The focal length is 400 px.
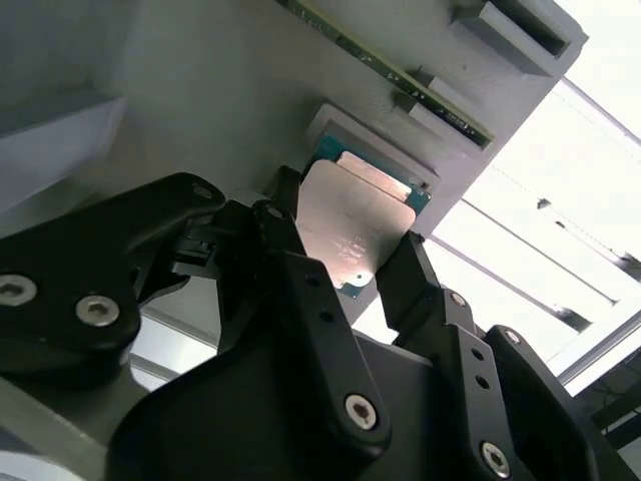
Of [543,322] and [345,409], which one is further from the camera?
[543,322]

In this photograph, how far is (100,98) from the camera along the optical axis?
149 mm

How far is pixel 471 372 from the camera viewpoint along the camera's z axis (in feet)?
0.276

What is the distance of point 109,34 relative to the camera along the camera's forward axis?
147 mm

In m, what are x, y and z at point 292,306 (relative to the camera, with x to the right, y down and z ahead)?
(-0.005, 0.013, 0.077)

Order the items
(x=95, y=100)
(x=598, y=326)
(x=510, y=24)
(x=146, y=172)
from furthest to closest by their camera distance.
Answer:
(x=598, y=326) > (x=146, y=172) > (x=95, y=100) > (x=510, y=24)

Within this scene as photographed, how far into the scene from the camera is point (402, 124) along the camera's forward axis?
161 mm

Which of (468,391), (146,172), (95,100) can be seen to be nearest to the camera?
(468,391)

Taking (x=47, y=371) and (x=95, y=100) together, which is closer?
(x=47, y=371)

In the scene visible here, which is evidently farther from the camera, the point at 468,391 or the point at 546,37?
the point at 546,37

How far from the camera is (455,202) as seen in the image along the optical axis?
0.177m

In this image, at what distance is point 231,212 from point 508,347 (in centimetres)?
8.4

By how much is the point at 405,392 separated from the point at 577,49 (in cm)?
12.6

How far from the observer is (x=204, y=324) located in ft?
0.690

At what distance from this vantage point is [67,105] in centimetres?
13.3

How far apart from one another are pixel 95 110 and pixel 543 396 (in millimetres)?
165

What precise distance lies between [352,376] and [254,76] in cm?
12.6

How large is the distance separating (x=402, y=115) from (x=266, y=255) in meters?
0.098

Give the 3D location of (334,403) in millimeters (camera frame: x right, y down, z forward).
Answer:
(2, 25, 60)

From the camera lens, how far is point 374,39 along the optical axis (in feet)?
0.483

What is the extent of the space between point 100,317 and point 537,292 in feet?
0.694

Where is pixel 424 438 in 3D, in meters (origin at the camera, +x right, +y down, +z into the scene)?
(0.019, 0.036, 0.070)

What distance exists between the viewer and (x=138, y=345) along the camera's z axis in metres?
0.225
